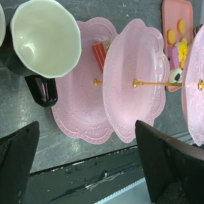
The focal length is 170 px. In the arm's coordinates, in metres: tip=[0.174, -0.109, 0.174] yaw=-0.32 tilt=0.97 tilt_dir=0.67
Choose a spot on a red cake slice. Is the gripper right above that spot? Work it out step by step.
Red cake slice: pixel (100, 54)
Spot straight below the gripper: (24, 106)
Error right in the picture ≈ 0.146 m
Error up in the picture ≈ 0.098 m
Picture right, in the arm's axes = (cos(yaw), sin(yaw)) = (cos(-0.32), sin(-0.32)) = (0.949, -0.315)
Picture up, in the arm's axes = (-sin(yaw), cos(yaw)) = (0.315, 0.949)
Move = error right × picture right + error up × picture up = 0.146 × (0.949, -0.315) + 0.098 × (0.315, 0.949) = (0.169, 0.047) m
Goal = tip + move = (0.174, -0.109) + (0.169, 0.047) = (0.343, -0.062) m
Length of the move = √(0.169² + 0.047²) = 0.175 m
Lined up (within 0.02 m)? 0.175 ≥ 0.02, so no
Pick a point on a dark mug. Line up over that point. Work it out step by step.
Dark mug: pixel (46, 38)
Spot straight below the gripper: (24, 106)
Error right in the picture ≈ 0.012 m
Error up in the picture ≈ 0.100 m
Picture right, in the arm's axes = (cos(yaw), sin(yaw)) = (cos(-0.32), sin(-0.32)) = (0.949, -0.315)
Picture up, in the arm's axes = (-sin(yaw), cos(yaw)) = (0.315, 0.949)
Move = error right × picture right + error up × picture up = 0.012 × (0.949, -0.315) + 0.100 × (0.315, 0.949) = (0.043, 0.091) m
Goal = tip + move = (0.174, -0.109) + (0.043, 0.091) = (0.217, -0.018) m
Length of the move = √(0.043² + 0.091²) = 0.101 m
Already lined up (within 0.02 m)? 0.101 ≥ 0.02, so no
